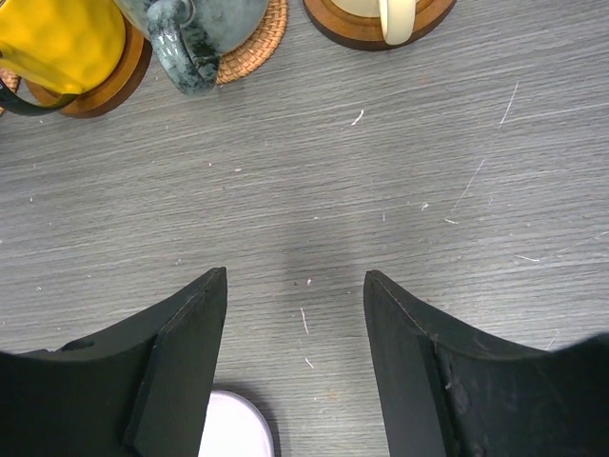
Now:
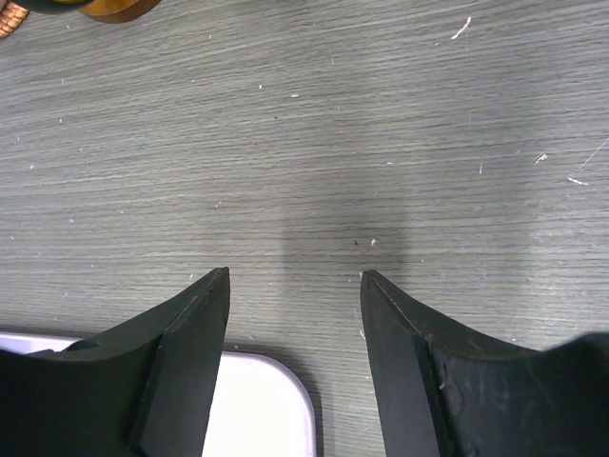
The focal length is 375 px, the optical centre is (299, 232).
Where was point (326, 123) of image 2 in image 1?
[264, 190]
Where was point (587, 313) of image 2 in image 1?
[473, 320]
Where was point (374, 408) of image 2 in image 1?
[324, 425]
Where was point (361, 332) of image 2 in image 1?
[306, 359]
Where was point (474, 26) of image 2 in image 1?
[366, 116]
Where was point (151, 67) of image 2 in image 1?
[117, 152]
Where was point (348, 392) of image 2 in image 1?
[300, 415]
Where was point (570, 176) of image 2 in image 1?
[446, 218]
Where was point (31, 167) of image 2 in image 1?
[1, 242]
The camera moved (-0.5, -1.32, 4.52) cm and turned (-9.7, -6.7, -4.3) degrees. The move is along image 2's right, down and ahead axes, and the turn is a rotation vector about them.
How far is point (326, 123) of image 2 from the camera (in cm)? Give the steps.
Match in image 1: (264, 190)
Lens distortion: small
With the camera's turn undone = (264, 190) rotated by (9.7, 6.7, 4.3) degrees = (313, 123)
Parallax in x = 313 − 326 = -13 px
Pixels from centre = 313 − 299 = 14 px
Depth = (focal length × move right − pixels from centre × move ahead) / parallax = (375 × (-0.5) − 14 × 4.52) / (-13) = (-187.5 − 63.28) / (-13) = -250.78 / (-13) = 19.3 cm
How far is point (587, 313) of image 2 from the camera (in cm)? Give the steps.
Match in image 1: (473, 320)
Lens distortion: small
With the camera's turn undone = (473, 320) rotated by (9.7, 6.7, 4.3) degrees = (518, 273)
Parallax in x = 518 − 587 = -69 px
Pixels from centre = 518 − 299 = 219 px
Depth = (focal length × move right − pixels from centre × move ahead) / parallax = (375 × (-0.5) − 219 × 4.52) / (-69) = (-187.5 − 989.88) / (-69) = -1177.38 / (-69) = 17.1 cm
